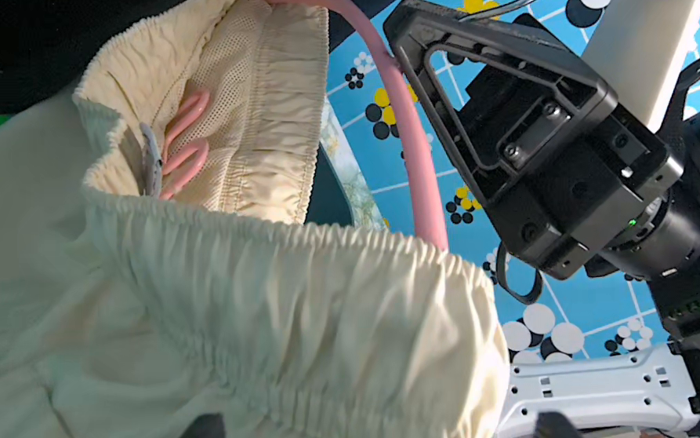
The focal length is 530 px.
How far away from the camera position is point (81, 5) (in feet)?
0.915

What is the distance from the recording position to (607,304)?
77.7 cm

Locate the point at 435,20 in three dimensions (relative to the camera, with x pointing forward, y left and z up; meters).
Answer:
(0.179, -0.031, 0.067)

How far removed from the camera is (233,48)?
11.46 inches

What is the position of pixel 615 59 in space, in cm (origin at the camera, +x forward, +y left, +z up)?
(20.7, -11.0, 6.2)

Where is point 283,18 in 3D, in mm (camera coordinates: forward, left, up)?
(296, 38, 110)

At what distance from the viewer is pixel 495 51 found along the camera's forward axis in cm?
18.8

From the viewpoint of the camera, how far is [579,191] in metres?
0.200

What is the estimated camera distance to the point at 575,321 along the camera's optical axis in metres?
0.804

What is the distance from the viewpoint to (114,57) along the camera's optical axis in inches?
9.06

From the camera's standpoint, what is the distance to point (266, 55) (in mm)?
297

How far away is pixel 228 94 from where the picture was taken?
0.291 metres

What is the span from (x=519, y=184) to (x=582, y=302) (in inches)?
25.82
